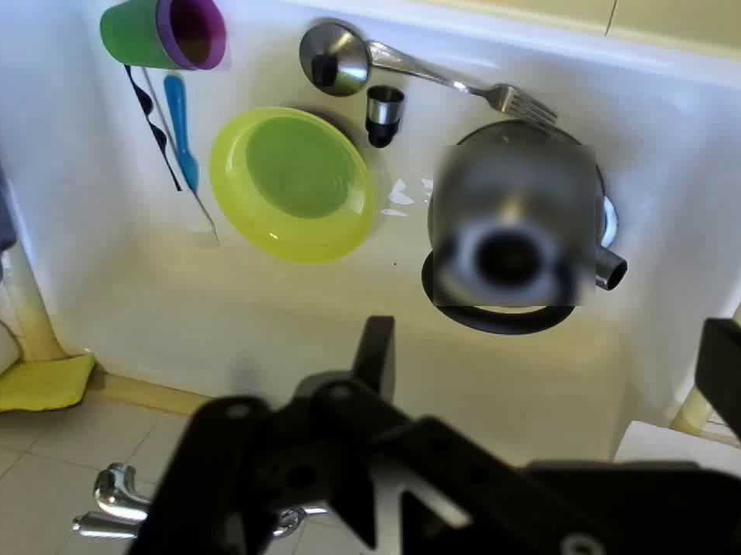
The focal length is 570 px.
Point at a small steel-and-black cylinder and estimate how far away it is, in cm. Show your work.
Position in the image: (385, 112)
Edge pixels: (382, 147), (387, 85)
Size in pixels = sqrt((387 - 382)**2 + (147 - 85)**2) = 62 px
Physical size ~ 6.3 cm
Depth = focal length * physical size / size in pixels = 570 * 6.3 / 62 = 57.9 cm
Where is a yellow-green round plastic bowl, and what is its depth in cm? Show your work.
Position in the image: (238, 193)
Edge pixels: (218, 134), (367, 235)
Size in pixels = sqrt((367 - 218)**2 + (235 - 134)**2) = 180 px
Physical size ~ 18.8 cm
Depth = focal length * physical size / size in pixels = 570 * 18.8 / 180 = 59.5 cm
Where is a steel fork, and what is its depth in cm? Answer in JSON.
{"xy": [434, 73], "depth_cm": 55.4}
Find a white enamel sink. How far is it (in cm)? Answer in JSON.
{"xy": [712, 178], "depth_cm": 51.8}
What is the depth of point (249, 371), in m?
0.700
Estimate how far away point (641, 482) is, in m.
0.092
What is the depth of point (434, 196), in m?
0.590
